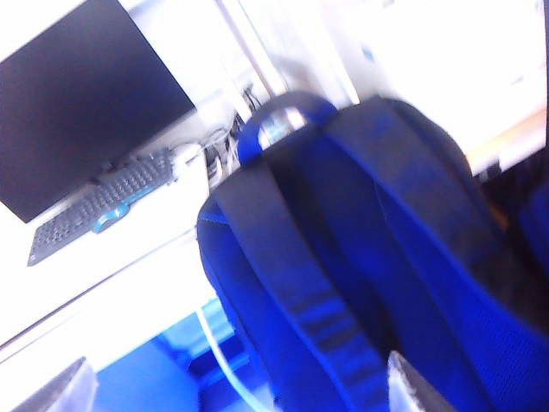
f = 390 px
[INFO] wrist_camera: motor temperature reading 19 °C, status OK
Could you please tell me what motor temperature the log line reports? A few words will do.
19 °C

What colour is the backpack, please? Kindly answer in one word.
Blue

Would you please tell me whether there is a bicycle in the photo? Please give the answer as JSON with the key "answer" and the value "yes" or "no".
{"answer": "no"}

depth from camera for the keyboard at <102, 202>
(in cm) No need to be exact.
92cm

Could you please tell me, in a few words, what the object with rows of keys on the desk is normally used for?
Typing on a computer

